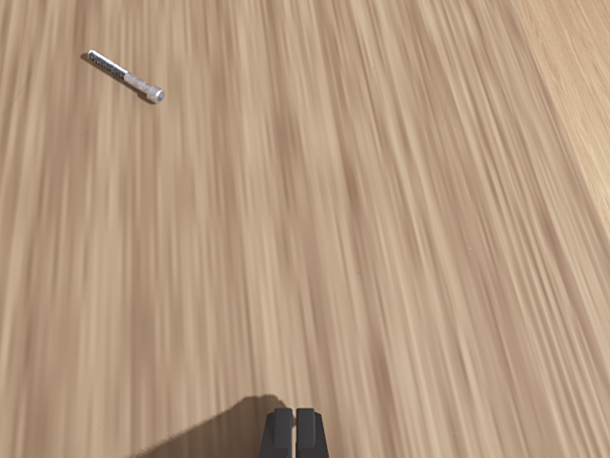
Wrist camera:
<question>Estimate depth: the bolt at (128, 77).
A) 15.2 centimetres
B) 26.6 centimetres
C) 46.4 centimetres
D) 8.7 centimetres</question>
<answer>A)</answer>
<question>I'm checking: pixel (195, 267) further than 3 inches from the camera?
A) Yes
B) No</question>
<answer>A)</answer>
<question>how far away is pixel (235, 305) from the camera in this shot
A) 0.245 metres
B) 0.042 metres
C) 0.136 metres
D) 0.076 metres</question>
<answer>C)</answer>
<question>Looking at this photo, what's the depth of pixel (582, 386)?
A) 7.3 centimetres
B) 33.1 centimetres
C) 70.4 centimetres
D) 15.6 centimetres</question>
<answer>D)</answer>
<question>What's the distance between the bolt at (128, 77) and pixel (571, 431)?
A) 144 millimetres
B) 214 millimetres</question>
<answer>B)</answer>
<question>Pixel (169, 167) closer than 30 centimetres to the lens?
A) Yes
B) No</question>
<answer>A)</answer>
